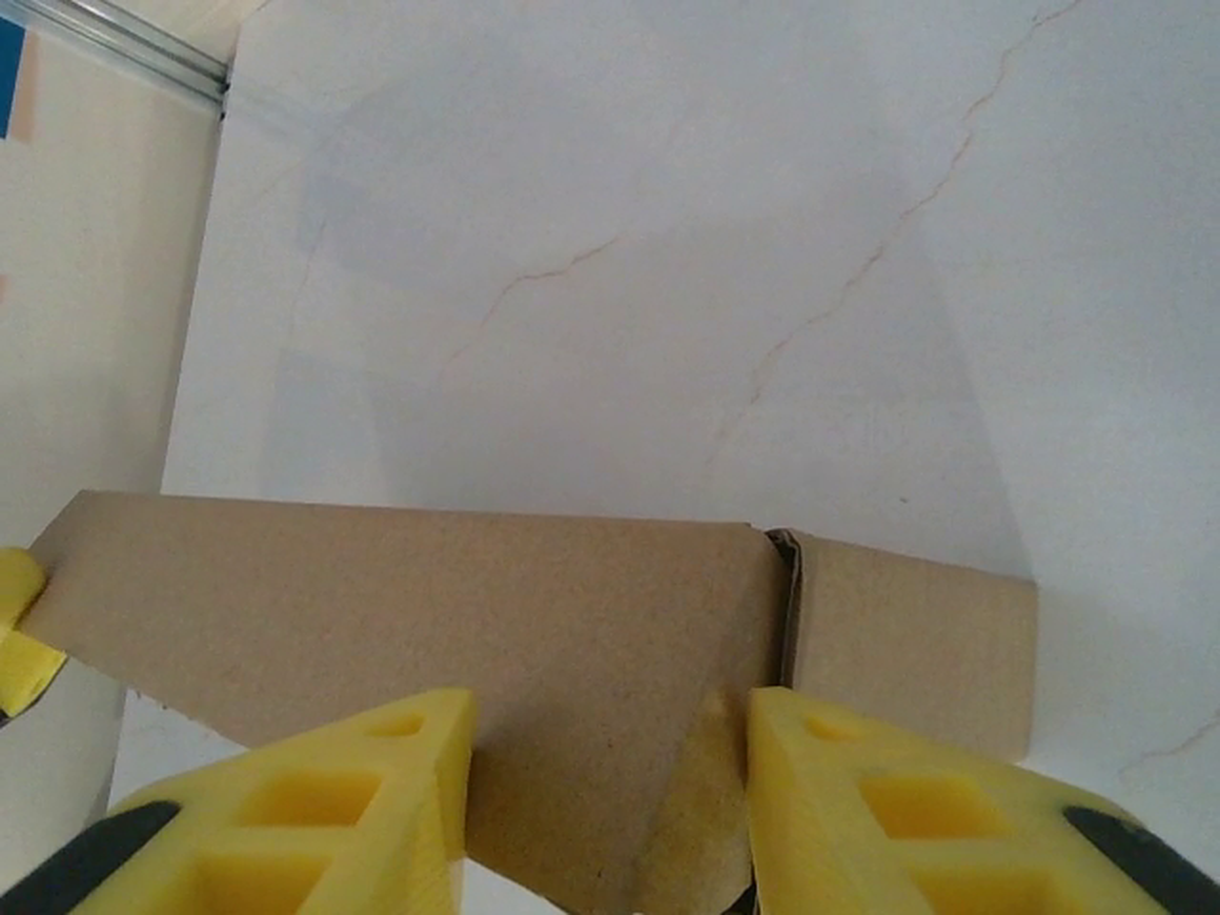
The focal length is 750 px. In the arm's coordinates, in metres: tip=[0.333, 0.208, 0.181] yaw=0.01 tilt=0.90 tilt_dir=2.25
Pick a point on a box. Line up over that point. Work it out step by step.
Box: at (612, 643)
Spot straight below the gripper: (617, 725)
Error right in the image ≈ -0.004 m
Error up in the image ≈ 0.009 m
Image right, in the arm's axes = (cos(yaw), sin(yaw)) = (cos(0.01), sin(0.01)) = (1.000, 0.010)
Image up, in the arm's axes = (-sin(yaw), cos(yaw)) = (-0.010, 1.000)
Move = error right × image right + error up × image up = -0.004 × (1.000, 0.010) + 0.009 × (-0.010, 1.000) = (-0.004, 0.009) m
Goal = tip + move = (0.333, 0.208) + (-0.004, 0.009) = (0.329, 0.217) m
Length of the move = √((-0.004)² + 0.009²) = 0.010 m
Lined up to begin with (within 0.02 m)? 0.010 < 0.02, so yes
